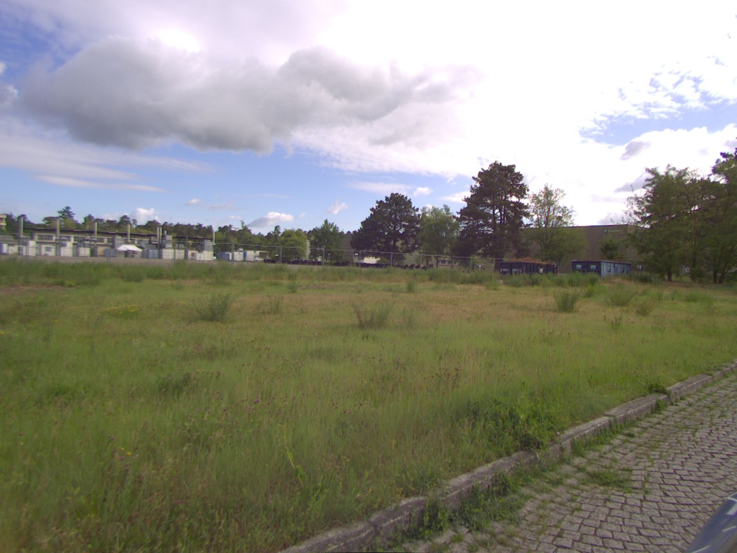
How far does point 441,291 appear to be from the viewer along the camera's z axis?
2098cm

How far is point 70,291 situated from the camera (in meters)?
14.5

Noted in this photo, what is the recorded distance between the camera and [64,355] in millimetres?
5782

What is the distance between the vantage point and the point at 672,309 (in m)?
15.0

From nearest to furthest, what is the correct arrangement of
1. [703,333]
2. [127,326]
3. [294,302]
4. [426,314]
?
[127,326] < [703,333] < [426,314] < [294,302]

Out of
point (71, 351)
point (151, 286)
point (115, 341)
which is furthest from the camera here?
point (151, 286)

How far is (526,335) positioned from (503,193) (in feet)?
235

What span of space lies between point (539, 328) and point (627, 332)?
189 cm

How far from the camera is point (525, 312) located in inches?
498

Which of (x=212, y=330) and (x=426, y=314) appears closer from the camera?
(x=212, y=330)

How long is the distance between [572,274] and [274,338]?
2692 cm

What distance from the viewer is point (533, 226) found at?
232 feet

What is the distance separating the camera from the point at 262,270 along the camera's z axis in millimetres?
25923

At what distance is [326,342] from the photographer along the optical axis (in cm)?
743

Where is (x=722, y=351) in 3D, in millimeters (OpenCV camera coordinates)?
(5976, 1222, 7656)

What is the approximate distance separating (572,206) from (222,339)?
246 ft

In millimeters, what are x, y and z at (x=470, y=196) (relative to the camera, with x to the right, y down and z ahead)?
(17931, -13500, 79268)

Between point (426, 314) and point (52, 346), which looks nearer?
point (52, 346)

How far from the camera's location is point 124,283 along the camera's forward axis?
17.1 meters

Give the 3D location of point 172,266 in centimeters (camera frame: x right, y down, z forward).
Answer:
(-1036, -51, 2430)

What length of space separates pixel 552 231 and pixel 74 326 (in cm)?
7510

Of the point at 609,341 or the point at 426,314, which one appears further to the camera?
the point at 426,314

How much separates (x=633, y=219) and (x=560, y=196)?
30.1 metres
